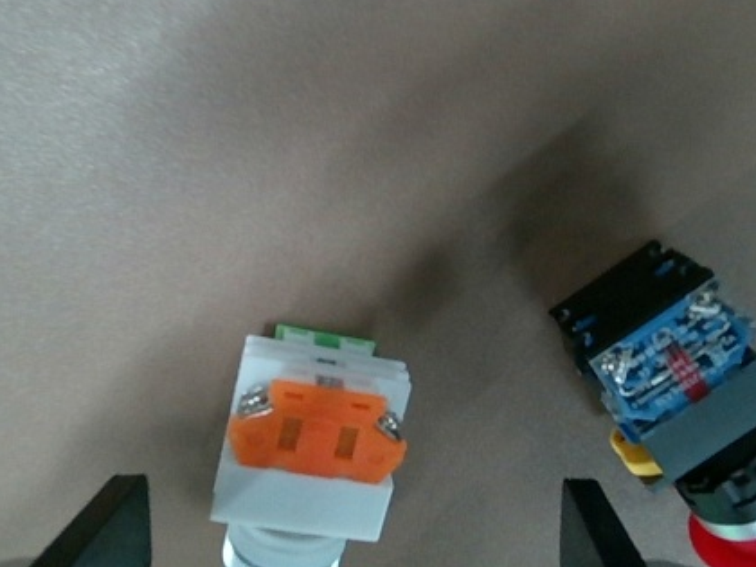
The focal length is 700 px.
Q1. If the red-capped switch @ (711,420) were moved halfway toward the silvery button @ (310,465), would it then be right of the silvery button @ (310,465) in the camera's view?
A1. yes

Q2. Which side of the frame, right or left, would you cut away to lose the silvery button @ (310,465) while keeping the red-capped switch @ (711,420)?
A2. left

